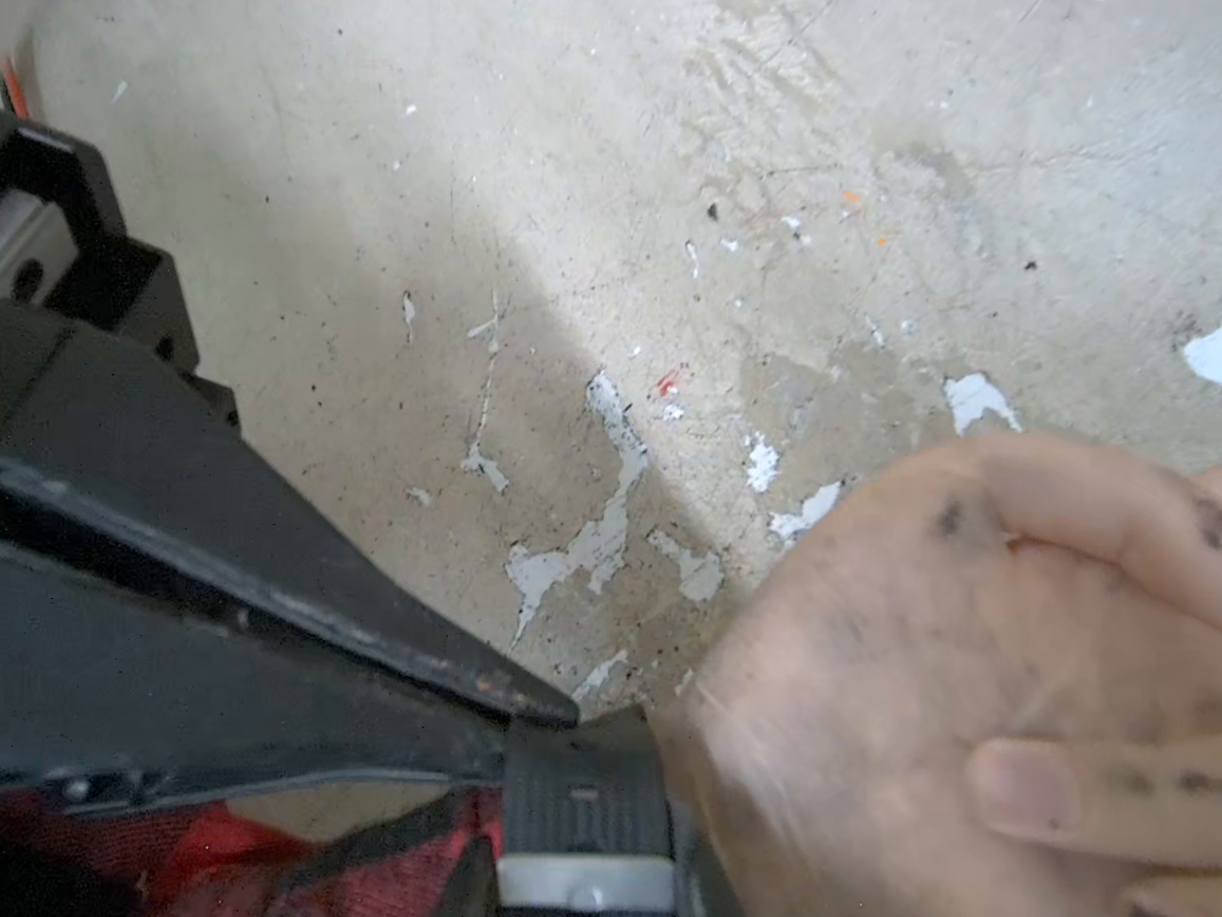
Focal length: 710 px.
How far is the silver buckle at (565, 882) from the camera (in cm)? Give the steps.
Actual size: about 2.1 cm
Edges: (498, 882), (675, 884)
Size in the image = sqrt((675 - 498)^2 + (884 - 882)^2) = 177 px
Depth = focal length * actual size / size in the image = 710 * 2.1 / 177 = 8.4 cm
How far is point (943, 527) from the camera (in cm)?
11.2
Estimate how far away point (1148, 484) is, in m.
0.11
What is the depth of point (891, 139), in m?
0.23
